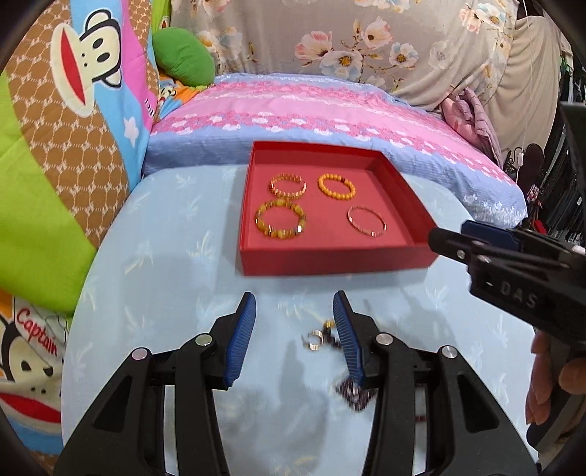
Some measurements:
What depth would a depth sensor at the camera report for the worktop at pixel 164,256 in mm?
241
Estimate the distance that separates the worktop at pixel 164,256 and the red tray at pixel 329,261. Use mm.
193
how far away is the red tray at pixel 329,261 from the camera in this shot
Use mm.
225
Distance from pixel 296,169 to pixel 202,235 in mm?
210
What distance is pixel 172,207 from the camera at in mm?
301
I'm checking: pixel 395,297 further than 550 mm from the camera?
no
